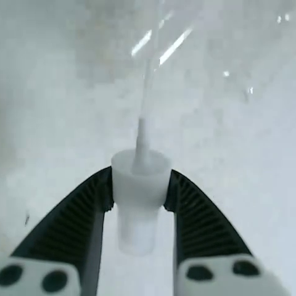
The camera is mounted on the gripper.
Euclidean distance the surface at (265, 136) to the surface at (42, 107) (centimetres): 20.7
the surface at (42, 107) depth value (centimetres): 19.6
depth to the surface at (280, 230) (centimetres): 32.4
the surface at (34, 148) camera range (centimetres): 20.2
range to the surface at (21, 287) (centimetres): 6.9
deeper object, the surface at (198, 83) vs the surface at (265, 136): surface at (265, 136)
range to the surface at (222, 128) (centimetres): 25.3
